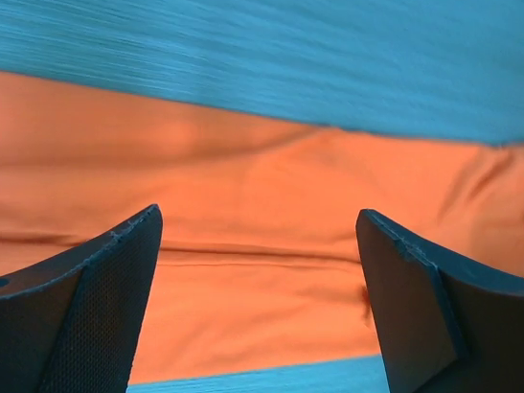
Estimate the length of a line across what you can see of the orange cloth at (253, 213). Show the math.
True size ≈ 21.1 cm
Edges: (234, 370), (265, 119)
Apparent size = √((265 − 234)² + (370 − 119)²) = 253 px
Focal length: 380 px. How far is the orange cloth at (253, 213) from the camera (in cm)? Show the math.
Distance = focal length × true size / apparent size = 380 × 21.1 / 253 = 31.7 cm
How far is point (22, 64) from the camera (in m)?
0.243
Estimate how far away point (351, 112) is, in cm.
33.2
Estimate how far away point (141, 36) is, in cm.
26.7
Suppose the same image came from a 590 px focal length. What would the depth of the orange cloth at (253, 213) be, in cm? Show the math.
Distance = focal length × true size / apparent size = 590 × 21.1 / 253 = 49.2 cm
